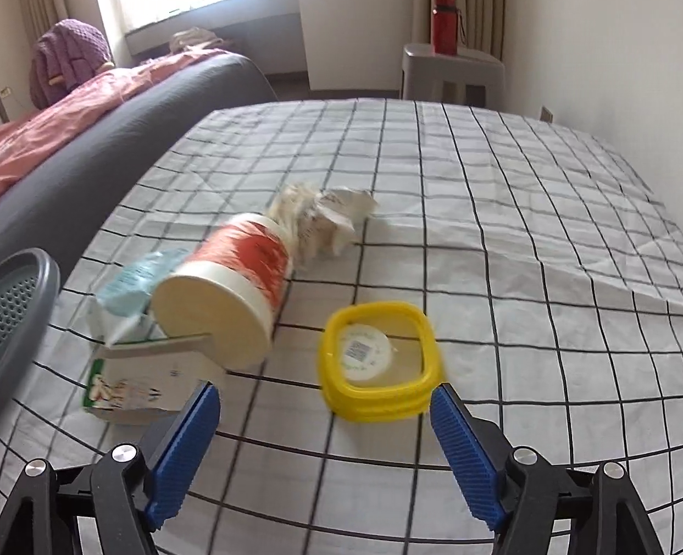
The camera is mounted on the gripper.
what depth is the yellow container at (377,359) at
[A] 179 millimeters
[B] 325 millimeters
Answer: [A] 179 millimeters
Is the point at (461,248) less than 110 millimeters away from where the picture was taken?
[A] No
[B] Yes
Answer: [A] No
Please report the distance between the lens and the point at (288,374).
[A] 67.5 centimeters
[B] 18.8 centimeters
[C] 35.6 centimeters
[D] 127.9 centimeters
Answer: [B] 18.8 centimeters
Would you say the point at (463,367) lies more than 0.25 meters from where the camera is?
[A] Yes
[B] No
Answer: [B] No
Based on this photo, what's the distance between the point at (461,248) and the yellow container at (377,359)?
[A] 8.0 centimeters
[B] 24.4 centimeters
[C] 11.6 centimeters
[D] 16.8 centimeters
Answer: [C] 11.6 centimeters
